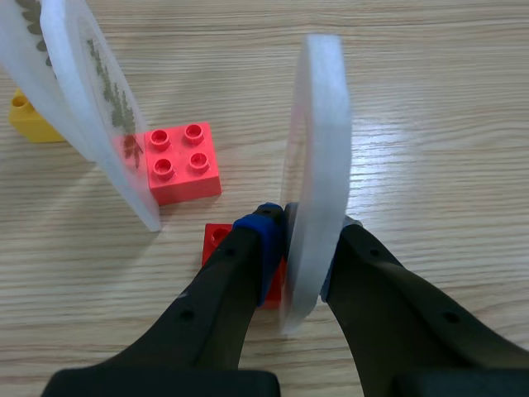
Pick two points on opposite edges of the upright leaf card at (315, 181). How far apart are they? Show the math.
True span ~ 9.4 cm
Edges: (306, 316), (326, 34)
Span in pixels = sqrt((326 - 306)**2 + (316 - 34)**2) = 283 px
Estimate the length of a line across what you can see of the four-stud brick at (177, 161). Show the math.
True span ~ 3.6 cm
Edges: (171, 127), (184, 201)
Span in pixels = sqrt((184 - 171)**2 + (201 - 127)**2) = 75 px
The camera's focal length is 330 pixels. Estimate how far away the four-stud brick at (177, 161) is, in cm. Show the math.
Distance from the camera = focal length * true span / span in pixels = 330 * 3.6 / 75 = 15.8 cm
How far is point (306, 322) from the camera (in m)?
0.145
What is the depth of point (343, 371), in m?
0.138
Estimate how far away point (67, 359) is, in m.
0.135
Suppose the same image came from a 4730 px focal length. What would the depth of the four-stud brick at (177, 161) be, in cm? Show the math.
Distance from the camera = focal length * true span / span in pixels = 4730 * 3.6 / 75 = 227.0 cm
